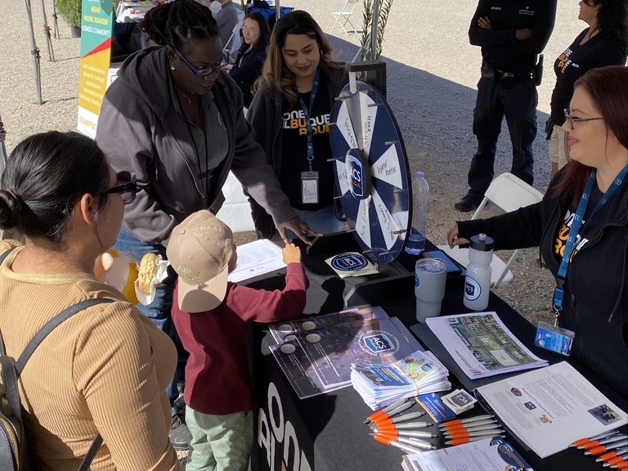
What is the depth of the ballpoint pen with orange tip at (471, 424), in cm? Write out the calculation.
Opposite edges: (438, 426), (497, 421)
Real size ≈ 15.0 cm
Size in pixels = sqrt((497 - 438)^2 + (426 - 421)^2) = 59 px
Focal length ≈ 560 px
Distance from the camera = focal length * real size / size in pixels = 560 * 15.0 / 59 = 142.4 cm
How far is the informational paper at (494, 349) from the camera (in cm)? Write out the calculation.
Opposite edges: (425, 320), (548, 364)
Real size ≈ 39.8 cm
Size in pixels = sqrt((548 - 425)^2 + (364 - 320)^2) = 131 px
Distance from the camera = focal length * real size / size in pixels = 560 * 39.8 / 131 = 170.1 cm
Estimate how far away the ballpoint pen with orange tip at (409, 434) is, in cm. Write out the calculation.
Opposite edges: (380, 434), (435, 434)
Real size ≈ 13.9 cm
Size in pixels = 435 - 380 = 55 px
Distance from the camera = focal length * real size / size in pixels = 560 * 13.9 / 55 = 141.5 cm
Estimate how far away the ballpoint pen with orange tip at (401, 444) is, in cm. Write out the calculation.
Opposite edges: (370, 435), (427, 450)
Real size ≈ 14.5 cm
Size in pixels = sqrt((427 - 370)^2 + (450 - 435)^2) = 59 px
Distance from the camera = focal length * real size / size in pixels = 560 * 14.5 / 59 = 137.6 cm
